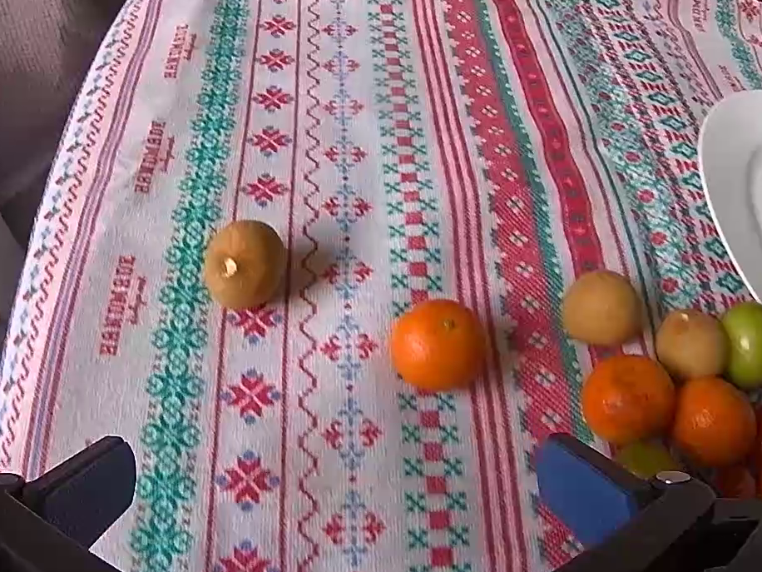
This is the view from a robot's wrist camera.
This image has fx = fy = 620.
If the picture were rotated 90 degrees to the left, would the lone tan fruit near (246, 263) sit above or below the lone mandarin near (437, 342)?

below

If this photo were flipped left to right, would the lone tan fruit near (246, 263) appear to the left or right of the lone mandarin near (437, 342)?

right

